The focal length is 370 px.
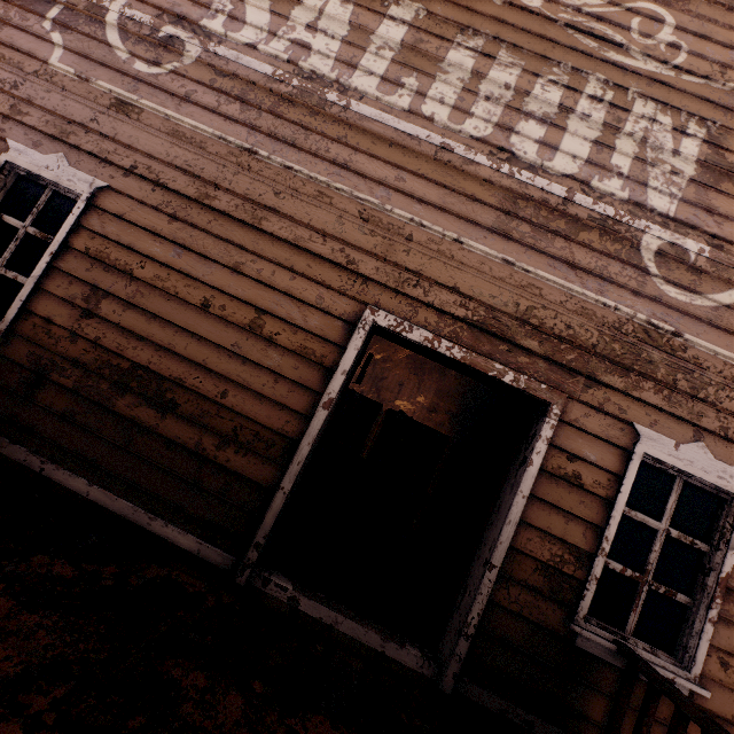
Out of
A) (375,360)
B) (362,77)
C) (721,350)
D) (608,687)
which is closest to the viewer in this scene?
(608,687)

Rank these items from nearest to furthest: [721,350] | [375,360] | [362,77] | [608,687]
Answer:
[608,687], [721,350], [362,77], [375,360]

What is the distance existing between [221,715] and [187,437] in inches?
70.5

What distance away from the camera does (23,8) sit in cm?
360

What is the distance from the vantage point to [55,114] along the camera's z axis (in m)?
3.43

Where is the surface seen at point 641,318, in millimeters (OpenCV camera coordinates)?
(2313, -410, 3090)

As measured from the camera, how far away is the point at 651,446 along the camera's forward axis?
291 cm

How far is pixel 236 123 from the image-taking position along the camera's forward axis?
11.2 ft

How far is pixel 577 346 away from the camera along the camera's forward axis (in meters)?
3.07

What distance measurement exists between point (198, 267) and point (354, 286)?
137 centimetres

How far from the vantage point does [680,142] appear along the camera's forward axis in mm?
3355

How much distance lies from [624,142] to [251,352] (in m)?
3.85

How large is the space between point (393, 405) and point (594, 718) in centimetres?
1228

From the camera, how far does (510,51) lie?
352 centimetres

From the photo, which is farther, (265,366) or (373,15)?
(373,15)

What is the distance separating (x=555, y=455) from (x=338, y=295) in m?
2.21

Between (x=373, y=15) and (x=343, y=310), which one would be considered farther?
(x=373, y=15)

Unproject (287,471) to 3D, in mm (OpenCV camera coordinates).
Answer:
(-610, 804, 2811)

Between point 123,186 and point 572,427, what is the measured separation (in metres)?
4.41

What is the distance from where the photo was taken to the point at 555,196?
327cm

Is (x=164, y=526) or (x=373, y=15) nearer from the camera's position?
(x=164, y=526)

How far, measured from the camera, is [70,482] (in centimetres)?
291

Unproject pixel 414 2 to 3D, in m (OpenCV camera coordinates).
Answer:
(0.47, -3.56, 3.59)
